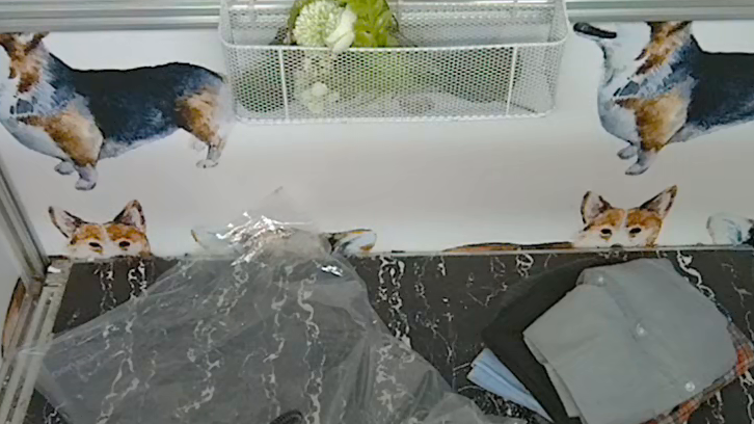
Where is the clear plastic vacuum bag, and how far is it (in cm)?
(178, 362), 111.6 cm
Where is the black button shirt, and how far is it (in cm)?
(497, 295), 119.6 cm
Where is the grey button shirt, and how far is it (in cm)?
(620, 346), 96.6 cm
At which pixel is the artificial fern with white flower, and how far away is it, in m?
(349, 15), 0.832 m
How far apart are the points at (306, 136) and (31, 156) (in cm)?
39.8
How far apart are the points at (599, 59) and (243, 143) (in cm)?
50.6
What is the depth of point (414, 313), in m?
1.173
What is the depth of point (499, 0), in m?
0.934
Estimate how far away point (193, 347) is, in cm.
113.4
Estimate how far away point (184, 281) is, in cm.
120.4
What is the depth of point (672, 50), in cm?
102.8
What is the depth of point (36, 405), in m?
1.067
